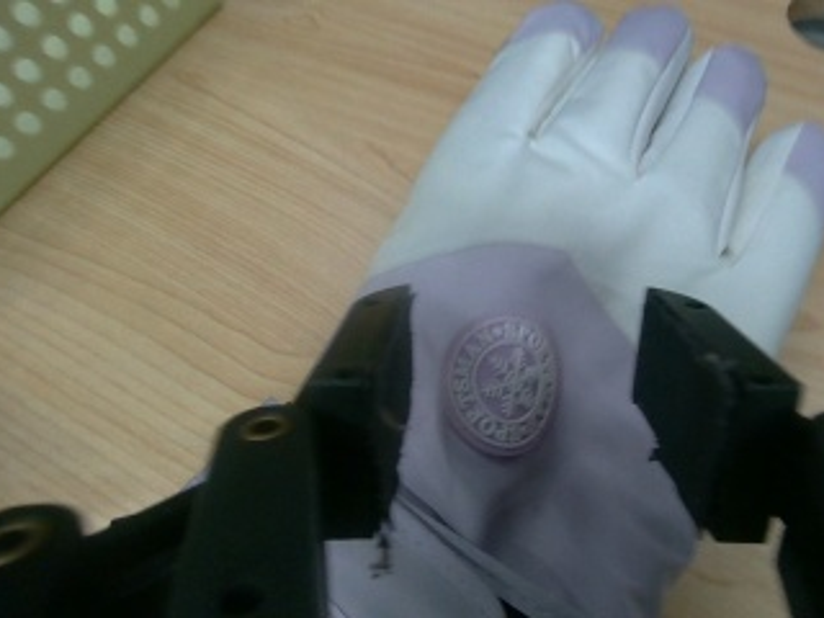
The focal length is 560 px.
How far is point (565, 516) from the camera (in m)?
0.094
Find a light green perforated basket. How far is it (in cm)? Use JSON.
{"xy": [32, 60], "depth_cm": 22.5}
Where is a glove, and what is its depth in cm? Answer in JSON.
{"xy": [593, 196], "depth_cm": 11.9}
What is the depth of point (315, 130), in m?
0.253
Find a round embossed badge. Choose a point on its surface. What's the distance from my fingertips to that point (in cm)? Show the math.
Where the fingertips would meet: at (514, 341), depth: about 11.2 cm
Round embossed badge: at (503, 364), depth: about 9.7 cm
Ahead = object depth - fingertip depth = 9.7 - 11.2 = -1.5 cm
Right of the fingertips: about -0.3 cm
Down from the fingertips: about 0.3 cm
Total distance = sqrt(ahead^2 + right^2 + down^2) = sqrt((-1.5)^2 + (-0.3)^2 + 0.3^2) = 1.6 cm
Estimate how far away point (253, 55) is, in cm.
27.8
